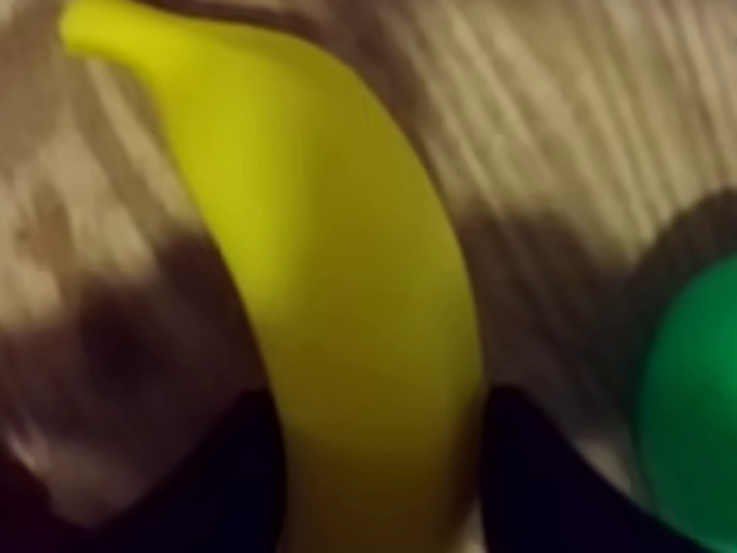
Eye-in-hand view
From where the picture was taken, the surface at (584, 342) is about 162 millimeters away.
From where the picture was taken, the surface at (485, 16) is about 144 millimeters away.
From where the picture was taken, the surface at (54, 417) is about 156 millimeters away.
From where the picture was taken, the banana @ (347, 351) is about 120 millimeters away.
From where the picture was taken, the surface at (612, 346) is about 163 millimeters away.
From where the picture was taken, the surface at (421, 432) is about 124 millimeters away.
